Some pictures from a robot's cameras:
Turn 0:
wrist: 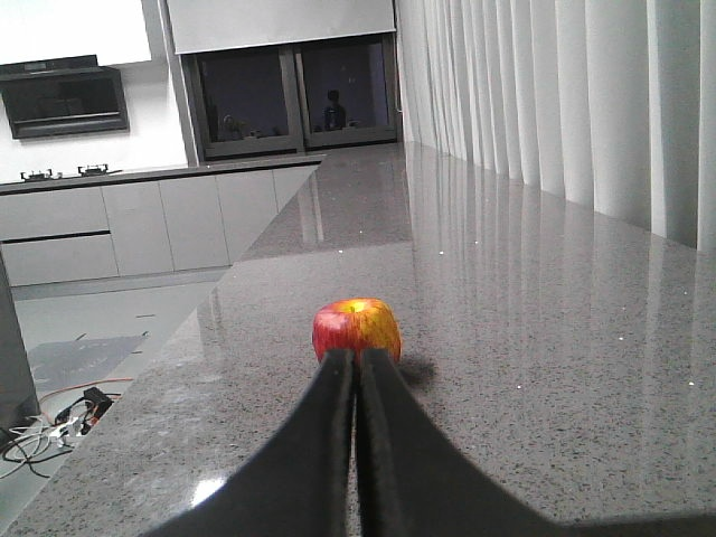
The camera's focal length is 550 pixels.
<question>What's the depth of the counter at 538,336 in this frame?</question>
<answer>About 514 mm.</answer>
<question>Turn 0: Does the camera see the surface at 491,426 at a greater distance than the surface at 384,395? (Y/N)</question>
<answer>Y.</answer>
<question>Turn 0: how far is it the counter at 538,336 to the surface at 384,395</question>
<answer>Straight line: 449 mm.</answer>
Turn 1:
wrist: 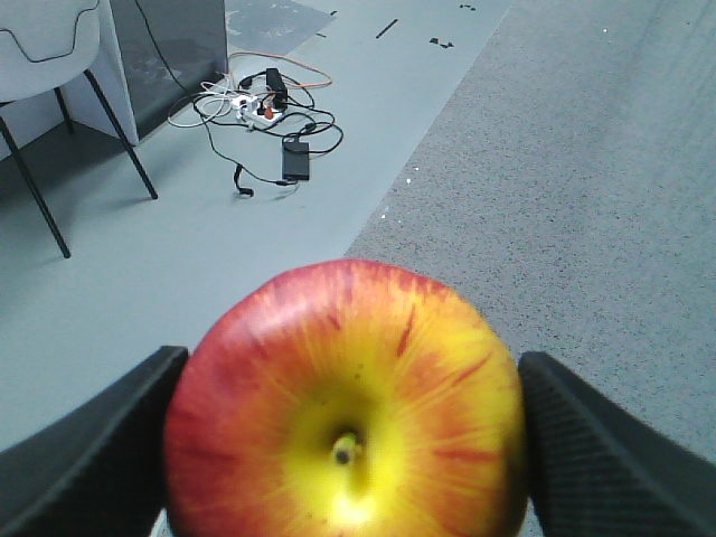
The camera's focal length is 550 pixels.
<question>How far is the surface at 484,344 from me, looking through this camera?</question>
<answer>Maybe 104 mm.</answer>
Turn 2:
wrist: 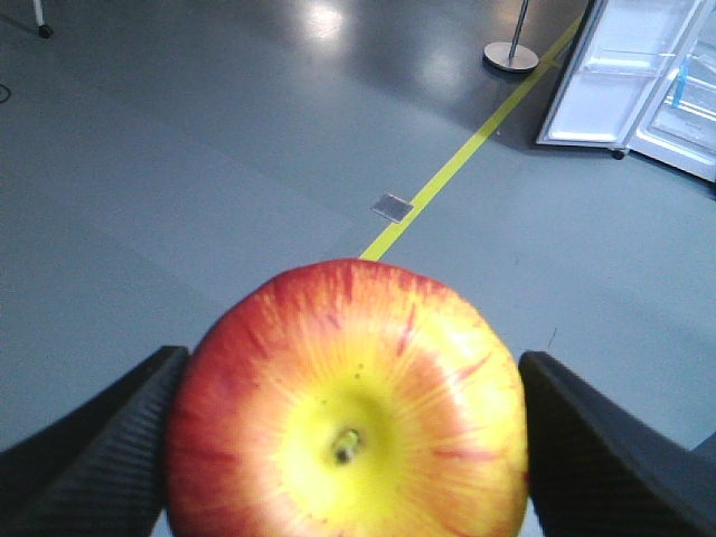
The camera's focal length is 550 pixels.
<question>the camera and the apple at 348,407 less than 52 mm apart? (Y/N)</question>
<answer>N.</answer>
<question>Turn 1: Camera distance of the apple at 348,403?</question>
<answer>99 mm from the camera.</answer>
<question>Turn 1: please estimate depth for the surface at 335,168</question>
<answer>The camera is 2140 mm from the surface at 335,168.</answer>
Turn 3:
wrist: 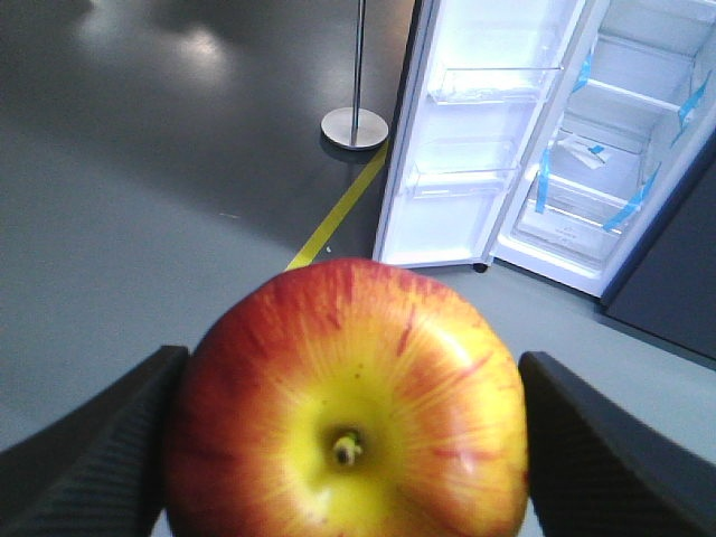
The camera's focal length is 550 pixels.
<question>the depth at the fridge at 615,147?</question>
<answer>1760 mm.</answer>
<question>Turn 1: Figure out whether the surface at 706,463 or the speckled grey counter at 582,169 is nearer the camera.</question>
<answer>The surface at 706,463.</answer>
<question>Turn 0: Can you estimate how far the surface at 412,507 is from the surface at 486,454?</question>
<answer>That's roughly 305 mm.</answer>
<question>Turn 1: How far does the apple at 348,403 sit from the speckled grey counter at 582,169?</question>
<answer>About 839 mm, straight-line.</answer>
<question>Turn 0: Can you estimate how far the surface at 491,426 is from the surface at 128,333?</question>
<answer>Around 3190 mm, point to point.</answer>
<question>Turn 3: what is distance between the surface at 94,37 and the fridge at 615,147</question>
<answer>It comes to 2285 mm.</answer>
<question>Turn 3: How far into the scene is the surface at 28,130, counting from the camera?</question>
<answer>I'd say 2062 mm.</answer>
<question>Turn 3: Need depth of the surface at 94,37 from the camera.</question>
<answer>2578 mm.</answer>
